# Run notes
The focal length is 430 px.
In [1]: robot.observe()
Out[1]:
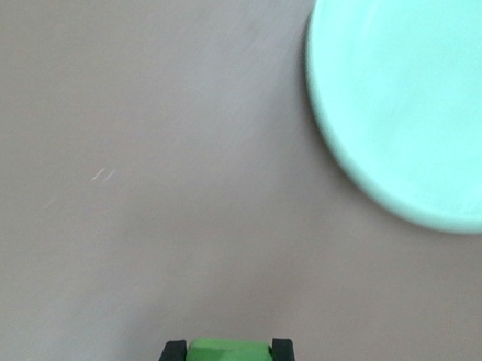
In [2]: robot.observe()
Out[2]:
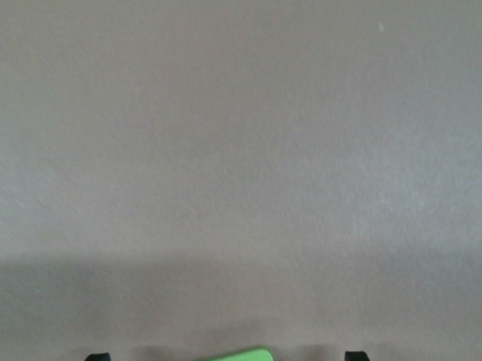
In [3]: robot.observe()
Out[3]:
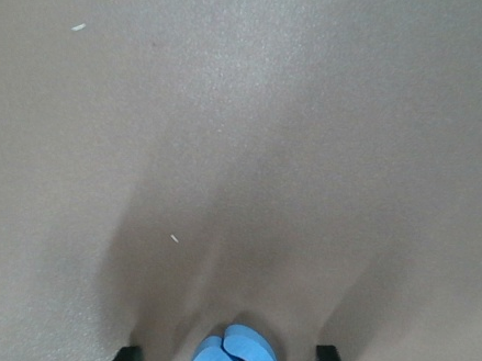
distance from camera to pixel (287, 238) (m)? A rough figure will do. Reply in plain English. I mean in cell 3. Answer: Pixel (287, 238) is at a depth of 0.15 meters.
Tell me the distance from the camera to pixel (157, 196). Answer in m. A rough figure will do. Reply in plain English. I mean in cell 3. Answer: Seen from the camera, pixel (157, 196) lies at a depth of 0.15 meters.
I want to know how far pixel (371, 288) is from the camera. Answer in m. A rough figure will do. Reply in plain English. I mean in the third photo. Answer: The distance from the camera to pixel (371, 288) is 0.15 meters.
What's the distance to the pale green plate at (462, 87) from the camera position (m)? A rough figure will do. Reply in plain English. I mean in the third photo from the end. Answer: The pale green plate at (462, 87) appears at a camera distance of 0.26 meters.
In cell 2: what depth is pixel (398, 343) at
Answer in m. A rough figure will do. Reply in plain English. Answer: The picture puts pixel (398, 343) at a depth of 0.16 meters.
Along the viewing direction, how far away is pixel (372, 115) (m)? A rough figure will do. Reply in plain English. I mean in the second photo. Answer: Relative to the camera, pixel (372, 115) sits at a depth of 0.18 meters.
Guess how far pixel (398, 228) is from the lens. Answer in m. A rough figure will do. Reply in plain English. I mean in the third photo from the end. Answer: From the look of it, pixel (398, 228) is 0.27 meters from the camera.
